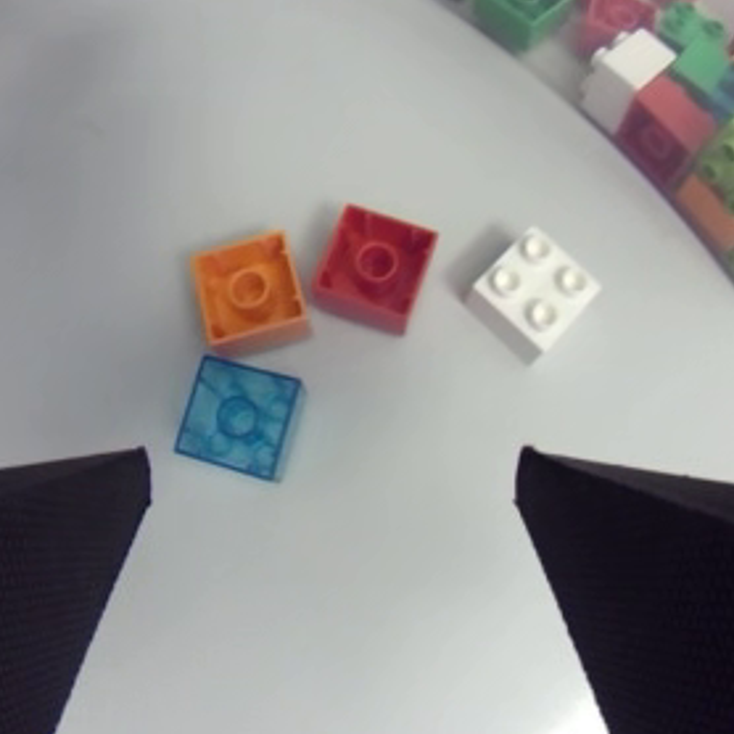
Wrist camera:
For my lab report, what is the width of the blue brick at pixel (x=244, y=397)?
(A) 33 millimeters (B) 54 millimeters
(A)
